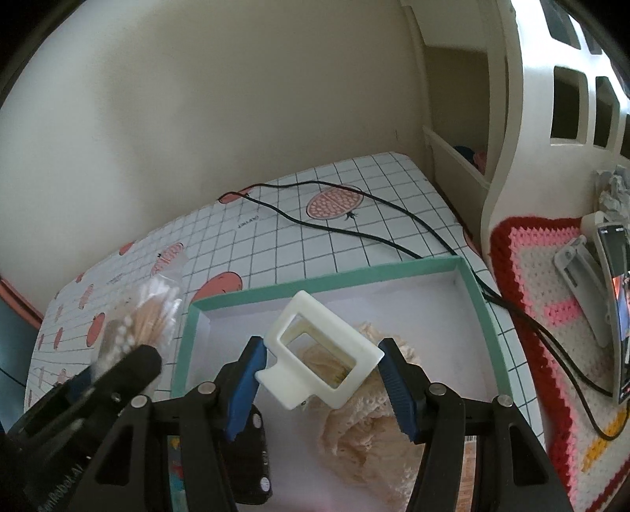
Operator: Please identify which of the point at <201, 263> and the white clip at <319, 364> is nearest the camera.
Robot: the white clip at <319, 364>
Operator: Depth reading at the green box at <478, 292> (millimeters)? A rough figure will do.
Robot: 137 millimeters
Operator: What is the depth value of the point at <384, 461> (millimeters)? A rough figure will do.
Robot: 98 millimeters
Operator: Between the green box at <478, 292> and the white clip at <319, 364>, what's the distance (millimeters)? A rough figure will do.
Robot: 114 millimeters
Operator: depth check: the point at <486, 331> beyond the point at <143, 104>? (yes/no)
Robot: no
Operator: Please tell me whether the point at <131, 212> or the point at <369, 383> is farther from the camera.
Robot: the point at <131, 212>
